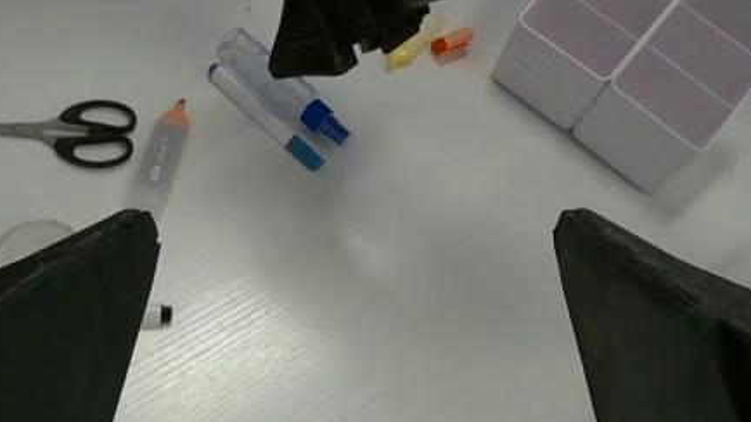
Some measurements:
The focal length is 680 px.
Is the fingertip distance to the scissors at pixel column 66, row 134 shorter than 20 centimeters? no
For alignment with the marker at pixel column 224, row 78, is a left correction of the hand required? yes
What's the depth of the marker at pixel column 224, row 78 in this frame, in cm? 53.1
